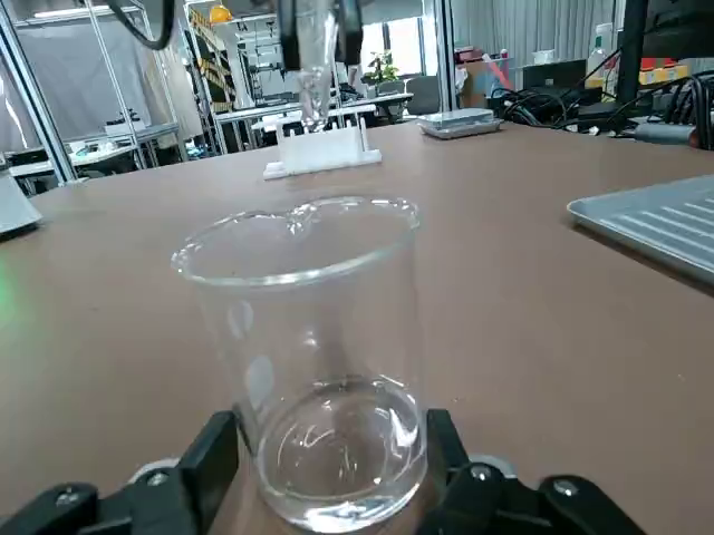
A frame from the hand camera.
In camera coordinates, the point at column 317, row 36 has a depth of 27.9 centimeters.
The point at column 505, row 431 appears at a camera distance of 17.5 centimeters.
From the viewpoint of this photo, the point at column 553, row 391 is 19.2 centimeters away.
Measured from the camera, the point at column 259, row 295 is 11.7 centimeters away.
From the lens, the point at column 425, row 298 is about 29.1 centimeters away.
